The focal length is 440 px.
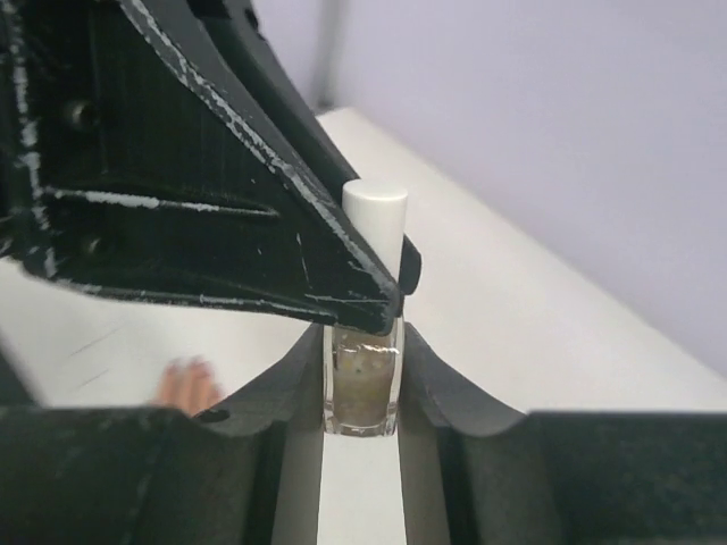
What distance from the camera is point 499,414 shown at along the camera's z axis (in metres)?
0.074

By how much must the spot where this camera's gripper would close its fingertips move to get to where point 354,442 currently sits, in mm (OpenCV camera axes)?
(-10, 165, 342)

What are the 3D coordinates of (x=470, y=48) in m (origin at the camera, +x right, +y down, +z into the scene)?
(0.166, -0.359, 0.687)

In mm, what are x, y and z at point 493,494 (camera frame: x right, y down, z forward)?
(12, 20, 42)

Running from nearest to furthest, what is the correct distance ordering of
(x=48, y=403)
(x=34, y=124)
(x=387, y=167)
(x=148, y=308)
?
1. (x=34, y=124)
2. (x=48, y=403)
3. (x=148, y=308)
4. (x=387, y=167)

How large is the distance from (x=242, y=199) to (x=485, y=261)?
0.653m

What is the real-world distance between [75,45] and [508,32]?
0.687 metres

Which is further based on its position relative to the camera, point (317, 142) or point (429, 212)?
point (429, 212)

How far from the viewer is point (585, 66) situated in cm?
59.4

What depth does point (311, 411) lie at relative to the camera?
0.100m

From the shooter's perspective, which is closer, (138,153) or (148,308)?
(138,153)

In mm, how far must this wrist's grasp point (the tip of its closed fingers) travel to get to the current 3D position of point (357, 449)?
379

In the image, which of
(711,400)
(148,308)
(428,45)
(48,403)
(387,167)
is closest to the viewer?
(48,403)

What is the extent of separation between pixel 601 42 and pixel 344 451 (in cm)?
60.0

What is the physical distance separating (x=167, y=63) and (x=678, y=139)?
0.666 meters

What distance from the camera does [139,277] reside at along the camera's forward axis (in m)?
0.103

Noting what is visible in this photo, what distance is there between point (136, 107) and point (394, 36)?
788mm

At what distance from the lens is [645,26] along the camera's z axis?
20.88 inches

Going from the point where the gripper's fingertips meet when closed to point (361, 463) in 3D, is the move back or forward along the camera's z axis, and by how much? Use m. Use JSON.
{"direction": "forward", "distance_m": 0.330}

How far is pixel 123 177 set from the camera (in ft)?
0.324

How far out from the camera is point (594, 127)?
62.4 centimetres

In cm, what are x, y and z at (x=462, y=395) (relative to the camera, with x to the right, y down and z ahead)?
(1.9, 2.3, 8.5)

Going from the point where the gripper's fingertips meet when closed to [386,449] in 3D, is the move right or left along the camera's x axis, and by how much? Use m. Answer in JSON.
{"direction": "right", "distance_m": 0.026}

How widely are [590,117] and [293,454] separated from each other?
68.8 cm

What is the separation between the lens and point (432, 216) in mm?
755

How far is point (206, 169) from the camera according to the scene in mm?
95

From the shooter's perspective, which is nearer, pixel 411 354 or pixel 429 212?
pixel 411 354
